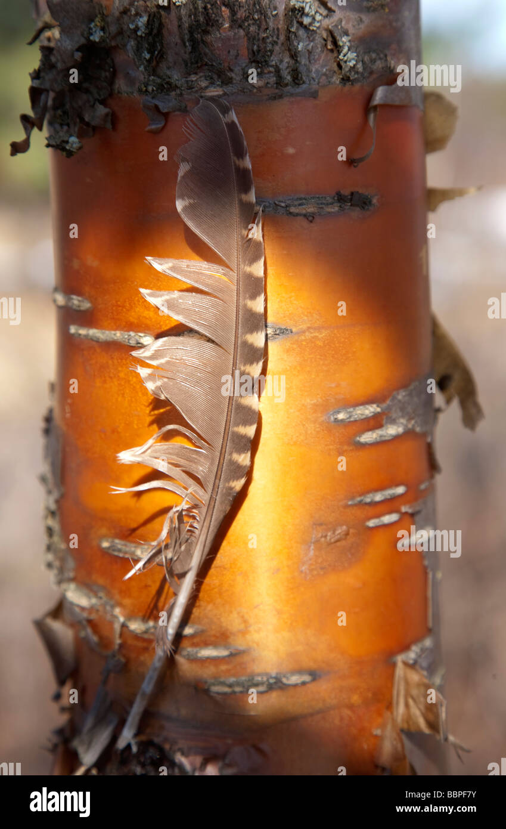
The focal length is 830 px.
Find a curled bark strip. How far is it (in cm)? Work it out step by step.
Position in the image: (388, 100)
Edge pixels: (350, 163), (403, 86)
Span in the image = √((403 - 350)² + (163 - 86)²) = 93 px
Physical span ≈ 2.2 cm
Depth = focal length · physical span / span in the image = 830 · 2.2 / 93 = 19.6 cm
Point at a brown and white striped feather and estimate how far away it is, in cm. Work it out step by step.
Position in the image: (205, 357)
Edge pixels: (168, 647), (226, 104)
Span in the image = √((226 - 168)² + (647 - 104)²) = 546 px
Physical span ≈ 12.7 cm
Depth = focal length · physical span / span in the image = 830 · 12.7 / 546 = 19.3 cm
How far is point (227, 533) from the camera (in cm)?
20.2
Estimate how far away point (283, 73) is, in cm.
18.6
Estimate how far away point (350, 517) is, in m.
0.206
